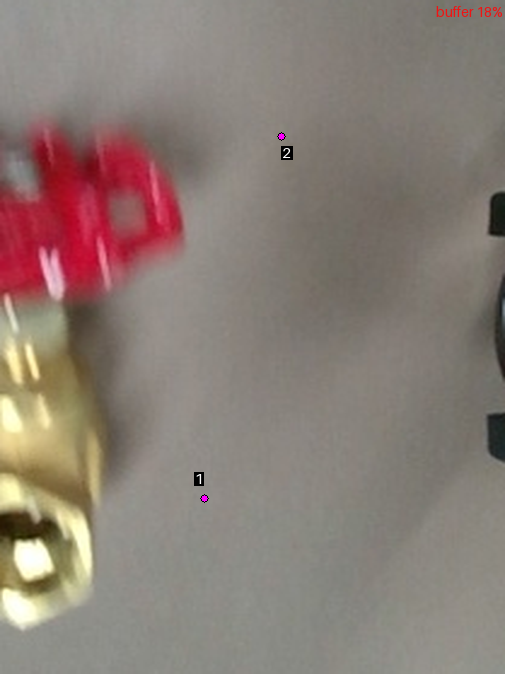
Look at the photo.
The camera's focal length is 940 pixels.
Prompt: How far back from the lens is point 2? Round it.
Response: 17 cm

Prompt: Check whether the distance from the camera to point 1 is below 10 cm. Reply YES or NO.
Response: NO

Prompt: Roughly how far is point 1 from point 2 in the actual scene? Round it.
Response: 7 cm

